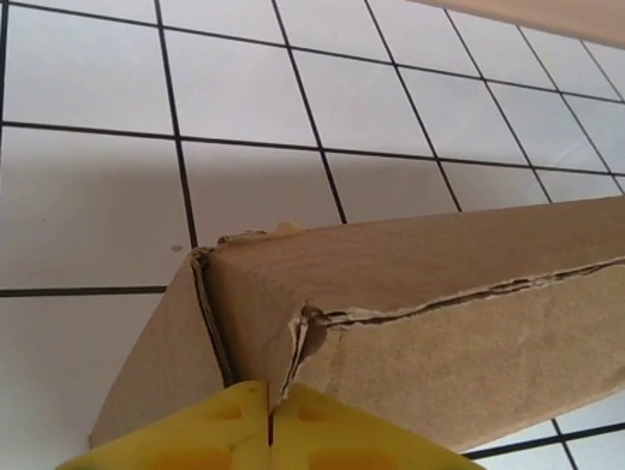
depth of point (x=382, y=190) Depth: 0.384 m.
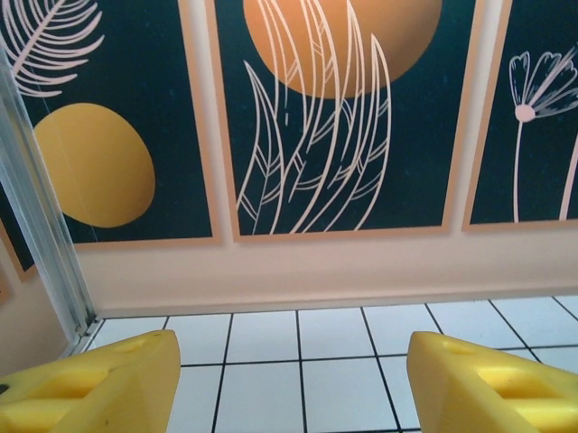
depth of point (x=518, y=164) Depth: 0.503 m.
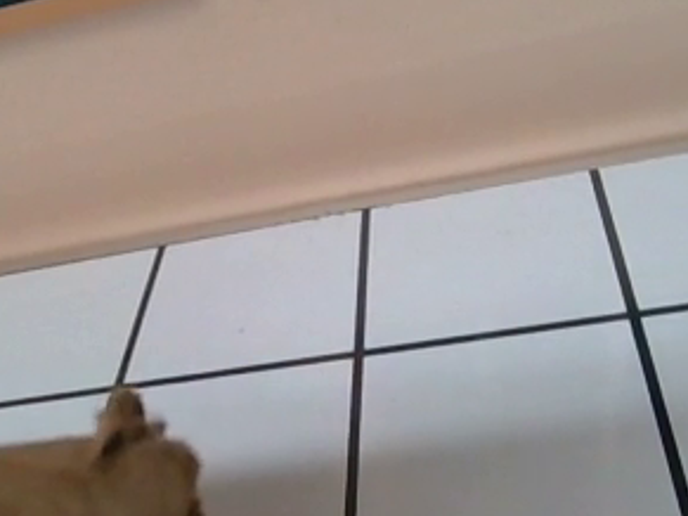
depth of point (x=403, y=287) Depth: 0.381 m.
